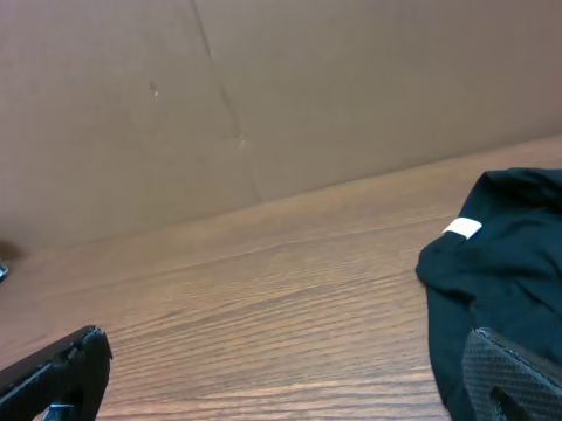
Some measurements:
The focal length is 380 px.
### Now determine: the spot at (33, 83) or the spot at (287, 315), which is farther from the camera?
The spot at (33, 83)

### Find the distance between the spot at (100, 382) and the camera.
Approximately 93 mm

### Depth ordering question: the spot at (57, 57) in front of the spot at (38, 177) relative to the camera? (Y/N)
Y

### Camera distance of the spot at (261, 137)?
Approximately 601 mm

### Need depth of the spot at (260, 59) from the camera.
Approximately 543 mm

